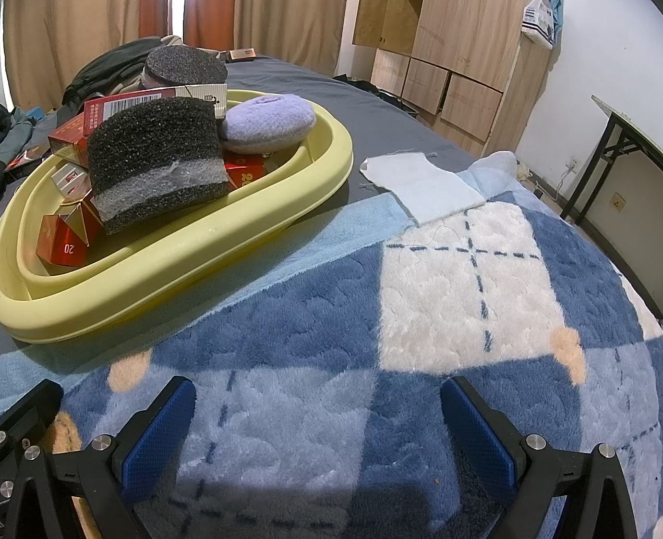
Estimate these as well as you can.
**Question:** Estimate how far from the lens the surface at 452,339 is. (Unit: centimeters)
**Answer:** Maybe 15.9 cm.

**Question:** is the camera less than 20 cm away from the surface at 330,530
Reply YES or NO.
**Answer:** YES

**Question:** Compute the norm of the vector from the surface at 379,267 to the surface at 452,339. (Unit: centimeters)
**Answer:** About 6.6 cm.

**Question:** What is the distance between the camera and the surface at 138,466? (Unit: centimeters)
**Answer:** The surface at 138,466 sits about 5.8 cm away.

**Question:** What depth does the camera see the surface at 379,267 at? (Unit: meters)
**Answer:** 0.193 m.

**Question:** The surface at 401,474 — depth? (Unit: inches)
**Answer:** It's roughly 4.2 in from the lens.

